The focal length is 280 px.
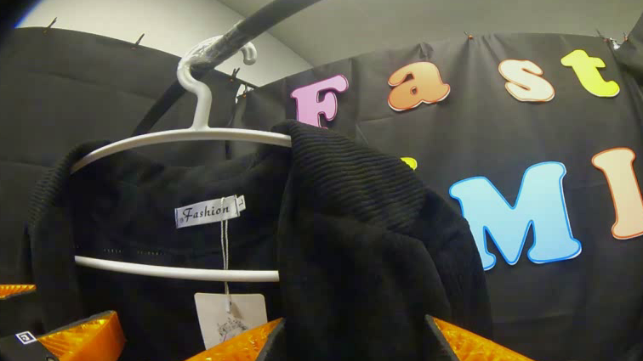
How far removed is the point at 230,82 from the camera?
1.420 m

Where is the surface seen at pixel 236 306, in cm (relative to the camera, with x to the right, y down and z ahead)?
(-5.9, 9.1, 15.5)

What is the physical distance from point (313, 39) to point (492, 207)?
2.709 m

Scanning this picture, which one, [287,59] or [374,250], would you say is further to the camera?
[287,59]

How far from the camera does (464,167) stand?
2.290 feet

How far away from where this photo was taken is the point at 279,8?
0.452 feet

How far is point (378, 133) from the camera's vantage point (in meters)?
0.909

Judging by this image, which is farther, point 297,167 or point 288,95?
point 288,95

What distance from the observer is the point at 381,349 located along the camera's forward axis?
0.112 metres

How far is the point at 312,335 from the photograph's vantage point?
123 mm

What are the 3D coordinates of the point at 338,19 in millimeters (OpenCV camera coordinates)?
(98, -1802, 2246)

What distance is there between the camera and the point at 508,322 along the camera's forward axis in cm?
47.7

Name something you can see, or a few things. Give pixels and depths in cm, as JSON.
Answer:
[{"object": "black garment", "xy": [362, 294], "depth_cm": 12.4}]

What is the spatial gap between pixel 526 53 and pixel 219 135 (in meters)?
1.107

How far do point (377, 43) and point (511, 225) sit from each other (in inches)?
104.65

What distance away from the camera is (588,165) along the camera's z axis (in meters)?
0.479

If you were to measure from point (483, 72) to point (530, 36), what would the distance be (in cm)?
36.4

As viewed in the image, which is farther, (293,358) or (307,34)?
(307,34)
